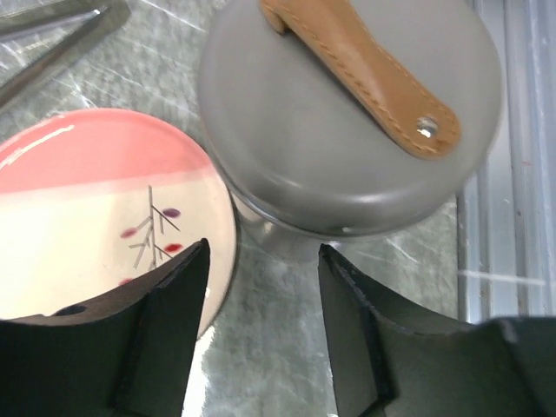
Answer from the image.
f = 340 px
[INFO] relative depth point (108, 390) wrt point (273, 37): -0.042m.
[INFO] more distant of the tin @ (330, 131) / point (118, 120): Point (118, 120).
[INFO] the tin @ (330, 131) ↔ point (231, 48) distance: 0.043m.
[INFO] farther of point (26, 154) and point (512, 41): Point (512, 41).
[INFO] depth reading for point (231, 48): 0.109m.
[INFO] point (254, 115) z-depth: 0.103m.
